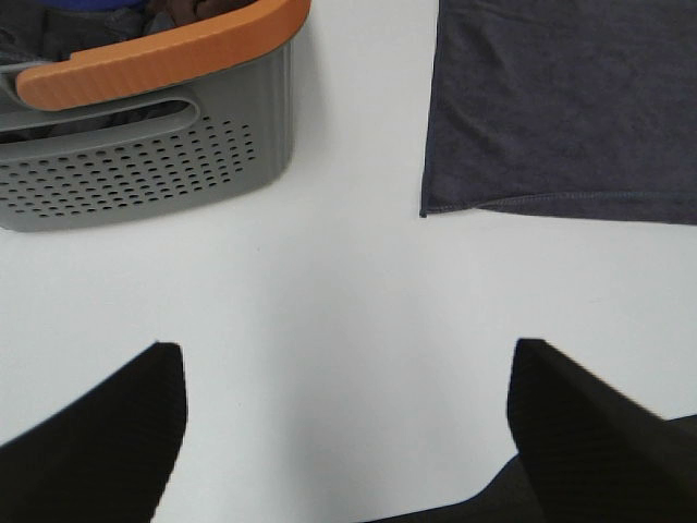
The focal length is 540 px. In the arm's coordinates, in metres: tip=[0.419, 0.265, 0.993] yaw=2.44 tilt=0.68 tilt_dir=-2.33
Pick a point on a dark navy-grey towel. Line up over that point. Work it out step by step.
Dark navy-grey towel: pixel (564, 100)
Where the gripper would land: (320, 402)
Offset right in the picture ≈ 0.209 m
Offset up in the picture ≈ 0.255 m
Picture right, in the arm's axes = (cos(yaw), sin(yaw)) = (cos(2.44), sin(2.44)) = (-0.764, 0.645)
Picture up, in the arm's axes = (-sin(yaw), cos(yaw)) = (-0.645, -0.764)
Move = offset right × picture right + offset up × picture up = 0.209 × (-0.764, 0.645) + 0.255 × (-0.645, -0.764) = (-0.324, -0.060) m
Target = tip + move = (0.419, 0.265) + (-0.324, -0.060) = (0.095, 0.205) m
Length of the move = √((-0.324)² + (-0.060)²) = 0.330 m
Lined up before moving (within 0.02 m)? 0.330 ≥ 0.02, so no
